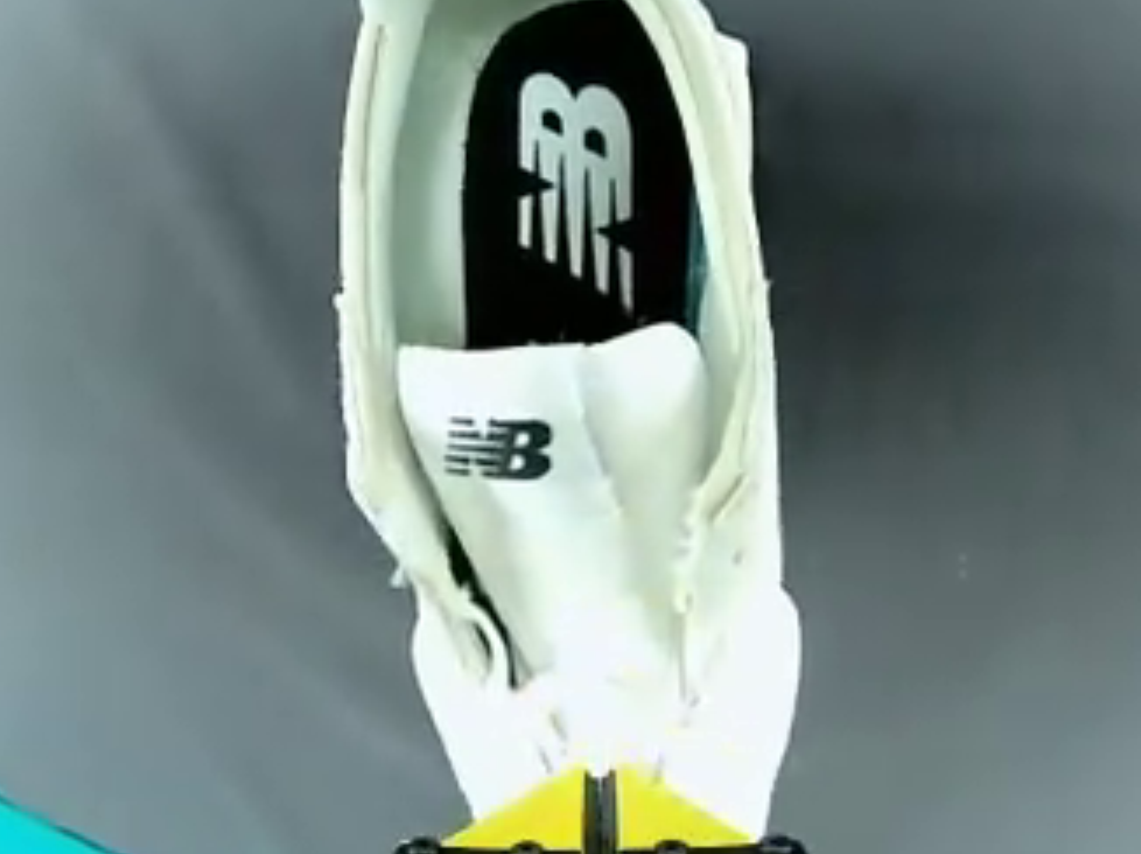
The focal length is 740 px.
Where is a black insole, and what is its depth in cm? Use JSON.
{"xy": [575, 169], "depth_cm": 16.4}
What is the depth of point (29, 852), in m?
0.293
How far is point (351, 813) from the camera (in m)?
0.268
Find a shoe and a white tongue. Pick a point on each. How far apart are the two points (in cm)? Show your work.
Shoe: pixel (551, 309), depth ≈ 17.5 cm
White tongue: pixel (558, 453), depth ≈ 11.5 cm
Offset in the image plane ≈ 3.8 cm
Depth offset = 17.5 − 11.5 = 6.0 cm
Total distance = √(offset in the image plane² + depth offset²) = √(3.8² + 6.0²) = 7.1 cm
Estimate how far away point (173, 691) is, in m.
0.272
